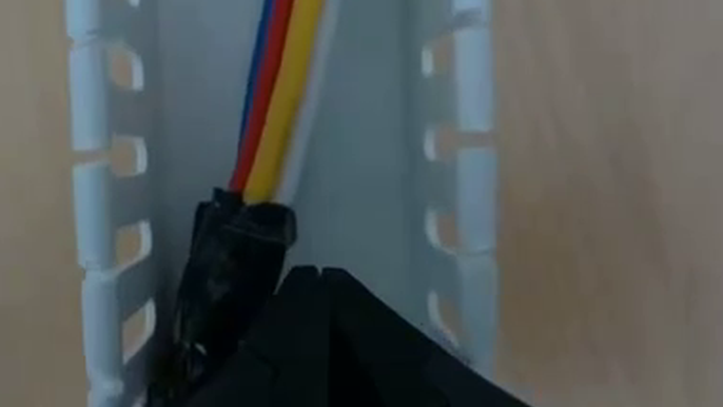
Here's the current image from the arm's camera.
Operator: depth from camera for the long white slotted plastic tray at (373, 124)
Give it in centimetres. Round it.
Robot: The depth is 12 cm.
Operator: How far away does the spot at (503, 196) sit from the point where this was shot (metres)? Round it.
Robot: About 0.12 m from the camera.
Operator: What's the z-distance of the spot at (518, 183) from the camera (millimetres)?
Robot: The depth is 118 mm.
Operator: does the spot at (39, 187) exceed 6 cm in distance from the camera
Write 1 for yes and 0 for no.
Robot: 1
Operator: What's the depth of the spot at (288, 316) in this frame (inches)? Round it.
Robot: That's 3 in.
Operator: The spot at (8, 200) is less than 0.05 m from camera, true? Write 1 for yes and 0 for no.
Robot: 0
